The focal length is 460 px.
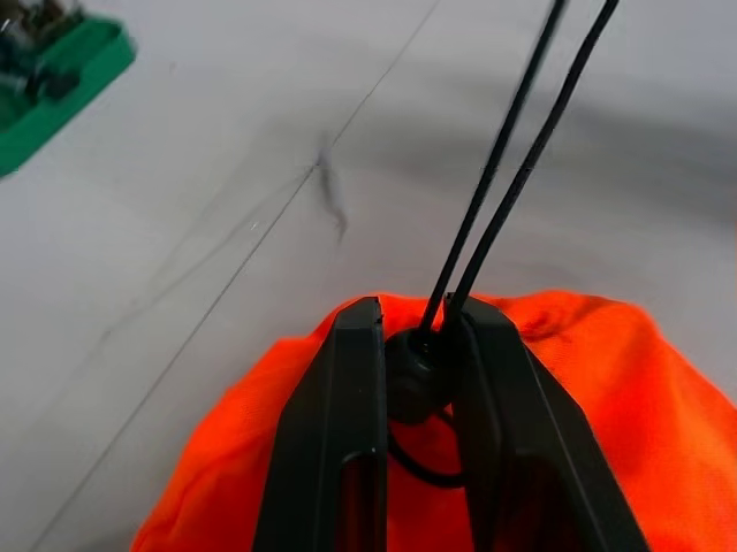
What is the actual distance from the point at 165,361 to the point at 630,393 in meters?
0.127

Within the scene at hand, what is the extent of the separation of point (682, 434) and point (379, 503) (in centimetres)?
7.5

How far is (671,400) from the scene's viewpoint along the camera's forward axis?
0.326 ft

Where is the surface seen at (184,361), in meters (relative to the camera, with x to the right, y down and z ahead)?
(-0.056, 0.025, 0.138)

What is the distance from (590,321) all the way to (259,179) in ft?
0.420

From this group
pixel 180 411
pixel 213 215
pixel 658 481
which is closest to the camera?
pixel 658 481

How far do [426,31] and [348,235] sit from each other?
13.1 cm

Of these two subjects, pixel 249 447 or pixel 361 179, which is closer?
pixel 249 447

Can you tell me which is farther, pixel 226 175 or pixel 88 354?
pixel 226 175

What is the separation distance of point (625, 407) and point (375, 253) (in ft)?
0.283

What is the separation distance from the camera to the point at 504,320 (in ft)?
0.270

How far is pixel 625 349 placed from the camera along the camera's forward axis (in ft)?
0.348

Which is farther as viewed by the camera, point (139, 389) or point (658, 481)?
point (139, 389)

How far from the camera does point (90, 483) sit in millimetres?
119

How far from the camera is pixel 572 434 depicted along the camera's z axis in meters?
0.063

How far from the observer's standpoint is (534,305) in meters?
0.114

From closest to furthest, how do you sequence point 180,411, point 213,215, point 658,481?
point 658,481 → point 180,411 → point 213,215

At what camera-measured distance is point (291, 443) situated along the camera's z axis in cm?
6.2

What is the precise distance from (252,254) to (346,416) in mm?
106

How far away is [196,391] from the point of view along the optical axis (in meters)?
0.132

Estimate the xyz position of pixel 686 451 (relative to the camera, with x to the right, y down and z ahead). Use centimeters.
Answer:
(6.7, 3.7, 9.5)

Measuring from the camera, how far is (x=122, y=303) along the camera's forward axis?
0.493 feet

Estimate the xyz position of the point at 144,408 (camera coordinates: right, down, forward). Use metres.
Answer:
(-0.065, 0.038, 0.130)
